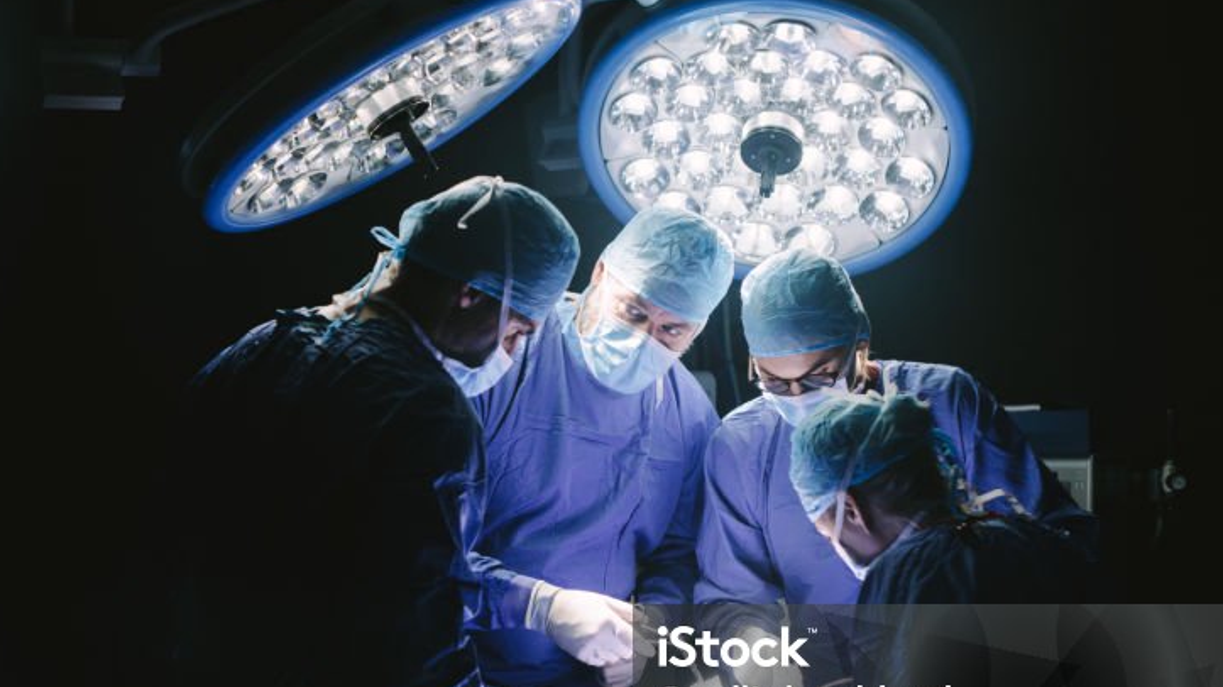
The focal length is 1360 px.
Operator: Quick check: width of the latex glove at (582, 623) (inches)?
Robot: roughly 3.4 in
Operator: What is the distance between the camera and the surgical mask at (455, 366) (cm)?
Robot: roughly 170.9 cm
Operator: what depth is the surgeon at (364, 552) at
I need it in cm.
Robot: roughly 155.6 cm
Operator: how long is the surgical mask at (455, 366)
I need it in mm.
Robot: roughly 192 mm
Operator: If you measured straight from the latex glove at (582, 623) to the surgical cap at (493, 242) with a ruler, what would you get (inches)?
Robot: roughly 19.7 in
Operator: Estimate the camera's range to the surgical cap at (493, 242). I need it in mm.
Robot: roughly 1688 mm
